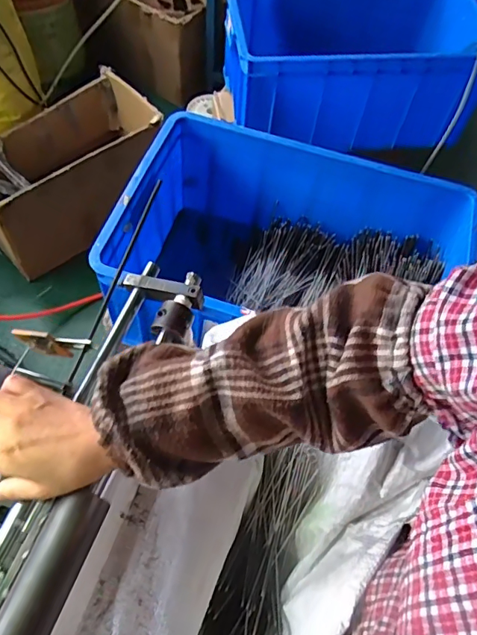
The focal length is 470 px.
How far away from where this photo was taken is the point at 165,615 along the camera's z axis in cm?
43.1

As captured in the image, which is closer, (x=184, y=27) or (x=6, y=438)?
(x=6, y=438)

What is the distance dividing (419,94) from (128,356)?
1.075 m

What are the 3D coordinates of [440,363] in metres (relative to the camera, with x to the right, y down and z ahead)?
(0.127, 0.030, 0.304)

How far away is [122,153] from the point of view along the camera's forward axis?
1.286m

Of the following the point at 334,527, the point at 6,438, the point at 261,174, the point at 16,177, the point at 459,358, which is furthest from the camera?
the point at 16,177

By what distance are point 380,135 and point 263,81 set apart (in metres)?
0.352

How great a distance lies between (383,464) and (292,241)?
603mm

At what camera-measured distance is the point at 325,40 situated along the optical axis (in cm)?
131.4

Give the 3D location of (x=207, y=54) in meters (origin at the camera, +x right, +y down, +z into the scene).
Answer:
(-0.109, -0.870, 1.690)

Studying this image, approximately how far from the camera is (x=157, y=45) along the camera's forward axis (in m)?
1.669

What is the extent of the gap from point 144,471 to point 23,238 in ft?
3.585

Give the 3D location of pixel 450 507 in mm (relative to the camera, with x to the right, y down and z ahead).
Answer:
(118, 107, 261)

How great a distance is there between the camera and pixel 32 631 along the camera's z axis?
32.7cm

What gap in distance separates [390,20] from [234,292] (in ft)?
2.648

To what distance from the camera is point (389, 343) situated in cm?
34.2

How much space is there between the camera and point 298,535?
0.515m

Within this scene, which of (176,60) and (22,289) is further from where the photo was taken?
(176,60)

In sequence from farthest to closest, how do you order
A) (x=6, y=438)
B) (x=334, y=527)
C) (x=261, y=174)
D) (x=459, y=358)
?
(x=261, y=174) → (x=334, y=527) → (x=6, y=438) → (x=459, y=358)

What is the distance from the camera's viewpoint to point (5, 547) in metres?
0.371

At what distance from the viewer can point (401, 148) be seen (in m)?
1.315

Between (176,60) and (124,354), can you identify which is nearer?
(124,354)

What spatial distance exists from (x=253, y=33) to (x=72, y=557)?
130.6 cm
